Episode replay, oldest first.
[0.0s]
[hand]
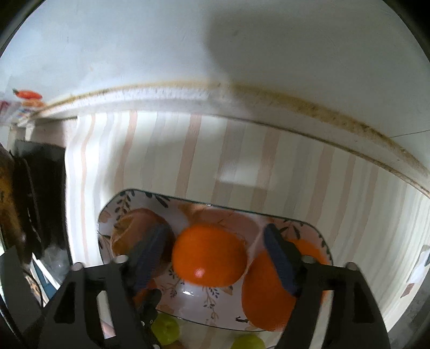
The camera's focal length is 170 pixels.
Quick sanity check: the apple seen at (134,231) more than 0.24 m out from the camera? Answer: No.
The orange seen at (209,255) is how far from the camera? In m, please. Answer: 0.102 m.
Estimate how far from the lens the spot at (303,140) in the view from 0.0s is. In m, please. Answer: 0.147 m.
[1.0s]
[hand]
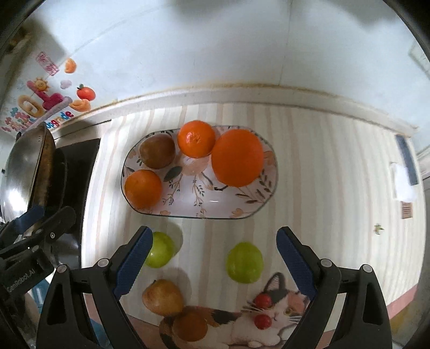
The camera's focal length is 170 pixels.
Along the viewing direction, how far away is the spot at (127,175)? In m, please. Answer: 0.290 m.
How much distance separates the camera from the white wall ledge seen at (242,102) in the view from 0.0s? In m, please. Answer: 0.117 m.
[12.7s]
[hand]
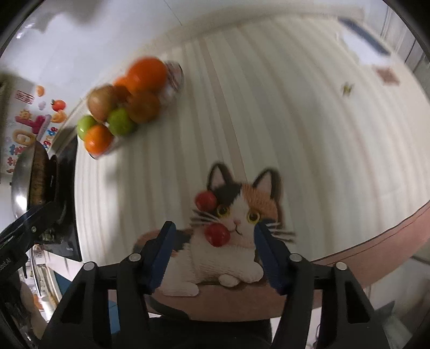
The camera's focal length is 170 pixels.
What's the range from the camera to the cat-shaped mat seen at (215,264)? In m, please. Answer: 0.205 m.
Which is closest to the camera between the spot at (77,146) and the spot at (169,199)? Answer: The spot at (169,199).
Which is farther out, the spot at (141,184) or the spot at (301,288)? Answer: The spot at (141,184).
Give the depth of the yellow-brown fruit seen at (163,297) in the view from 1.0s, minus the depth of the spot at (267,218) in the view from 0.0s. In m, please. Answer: 0.059 m.
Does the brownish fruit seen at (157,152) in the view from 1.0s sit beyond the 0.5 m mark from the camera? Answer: No.
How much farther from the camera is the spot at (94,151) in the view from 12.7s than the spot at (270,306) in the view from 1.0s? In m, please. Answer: 0.056 m.
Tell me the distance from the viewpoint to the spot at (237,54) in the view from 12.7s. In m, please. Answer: 0.235 m.
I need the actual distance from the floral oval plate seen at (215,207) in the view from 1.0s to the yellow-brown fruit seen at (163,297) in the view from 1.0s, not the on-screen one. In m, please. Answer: 0.164 m.
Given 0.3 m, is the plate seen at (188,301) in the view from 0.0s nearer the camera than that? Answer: Yes.
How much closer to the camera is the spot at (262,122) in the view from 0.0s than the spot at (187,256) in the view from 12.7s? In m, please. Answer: 0.073 m.
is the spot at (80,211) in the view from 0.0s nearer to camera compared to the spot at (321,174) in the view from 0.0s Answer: No.
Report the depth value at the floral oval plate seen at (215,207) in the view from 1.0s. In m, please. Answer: 0.261 m.
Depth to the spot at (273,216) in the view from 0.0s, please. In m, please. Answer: 0.131 m.
